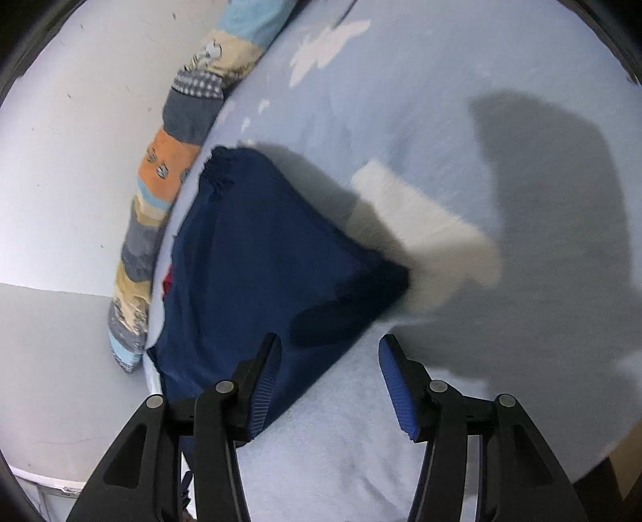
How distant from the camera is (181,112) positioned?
1.305 ft

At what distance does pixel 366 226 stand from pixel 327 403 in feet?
0.386

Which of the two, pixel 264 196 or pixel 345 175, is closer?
pixel 345 175

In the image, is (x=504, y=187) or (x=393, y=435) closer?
(x=504, y=187)

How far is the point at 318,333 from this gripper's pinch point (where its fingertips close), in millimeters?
19

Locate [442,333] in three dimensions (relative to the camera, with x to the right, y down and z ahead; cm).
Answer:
(5.7, 2.9, 10.7)

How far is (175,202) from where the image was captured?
1.808ft

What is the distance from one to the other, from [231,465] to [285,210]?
0.526 feet

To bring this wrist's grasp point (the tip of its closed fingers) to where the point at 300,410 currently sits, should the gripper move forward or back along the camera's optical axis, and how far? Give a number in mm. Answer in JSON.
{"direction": "forward", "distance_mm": 40}

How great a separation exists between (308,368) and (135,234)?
67.6 cm

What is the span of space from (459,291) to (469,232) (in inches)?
1.10

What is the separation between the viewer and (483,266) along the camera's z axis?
9.5 centimetres

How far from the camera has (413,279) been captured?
121 mm

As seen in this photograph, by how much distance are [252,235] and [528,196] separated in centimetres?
19.1

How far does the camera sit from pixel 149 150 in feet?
1.544

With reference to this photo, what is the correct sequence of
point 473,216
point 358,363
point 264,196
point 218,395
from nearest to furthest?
point 218,395 < point 473,216 < point 358,363 < point 264,196

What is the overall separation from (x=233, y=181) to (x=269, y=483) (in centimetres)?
33.1

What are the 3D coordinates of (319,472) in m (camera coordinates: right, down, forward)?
(-0.004, 0.155, 0.148)

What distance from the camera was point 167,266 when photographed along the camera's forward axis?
0.535m

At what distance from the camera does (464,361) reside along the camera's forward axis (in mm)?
96

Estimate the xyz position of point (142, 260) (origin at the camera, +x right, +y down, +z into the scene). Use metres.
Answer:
(-0.546, -0.039, 0.599)

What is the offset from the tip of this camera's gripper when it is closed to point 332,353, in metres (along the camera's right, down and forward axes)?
(0.004, 0.013, 0.020)

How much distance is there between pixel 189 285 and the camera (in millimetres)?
266

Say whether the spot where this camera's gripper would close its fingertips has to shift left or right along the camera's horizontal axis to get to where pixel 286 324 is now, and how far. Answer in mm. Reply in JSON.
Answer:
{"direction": "left", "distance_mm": 26}

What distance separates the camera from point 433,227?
0.113 meters

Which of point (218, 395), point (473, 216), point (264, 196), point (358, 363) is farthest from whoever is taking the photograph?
point (264, 196)
